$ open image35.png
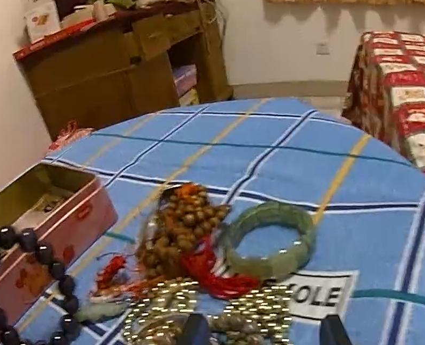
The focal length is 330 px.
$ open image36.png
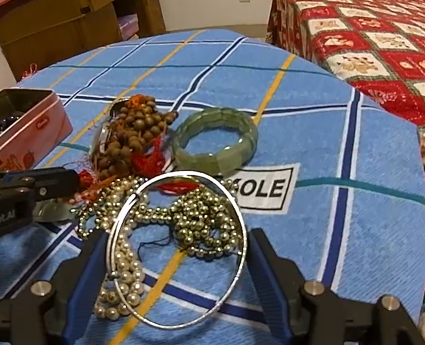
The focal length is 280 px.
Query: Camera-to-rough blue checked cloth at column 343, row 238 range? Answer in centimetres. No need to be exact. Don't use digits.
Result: twelve centimetres
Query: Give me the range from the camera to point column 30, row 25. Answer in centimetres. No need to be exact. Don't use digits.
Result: ninety-eight centimetres
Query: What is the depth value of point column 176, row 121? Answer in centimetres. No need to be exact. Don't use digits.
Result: twenty-four centimetres
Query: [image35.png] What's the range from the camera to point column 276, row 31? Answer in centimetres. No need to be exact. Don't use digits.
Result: two hundred four centimetres
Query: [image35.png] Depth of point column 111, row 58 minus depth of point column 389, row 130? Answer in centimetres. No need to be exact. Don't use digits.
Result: sixty-eight centimetres
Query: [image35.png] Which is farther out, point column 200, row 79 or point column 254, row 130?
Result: point column 200, row 79
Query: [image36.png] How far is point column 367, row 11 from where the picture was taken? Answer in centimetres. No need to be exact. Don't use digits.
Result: forty-nine centimetres
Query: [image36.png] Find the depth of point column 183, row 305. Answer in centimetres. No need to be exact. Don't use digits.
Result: twelve centimetres
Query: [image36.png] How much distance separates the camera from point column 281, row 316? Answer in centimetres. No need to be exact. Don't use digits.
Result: seven centimetres
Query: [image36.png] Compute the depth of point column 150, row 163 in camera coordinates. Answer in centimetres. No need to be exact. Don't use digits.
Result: eighteen centimetres
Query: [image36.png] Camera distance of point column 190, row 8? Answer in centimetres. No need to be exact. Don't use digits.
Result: one hundred ninety-five centimetres
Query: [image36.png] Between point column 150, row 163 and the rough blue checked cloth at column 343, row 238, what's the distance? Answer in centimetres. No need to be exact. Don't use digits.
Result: thirteen centimetres
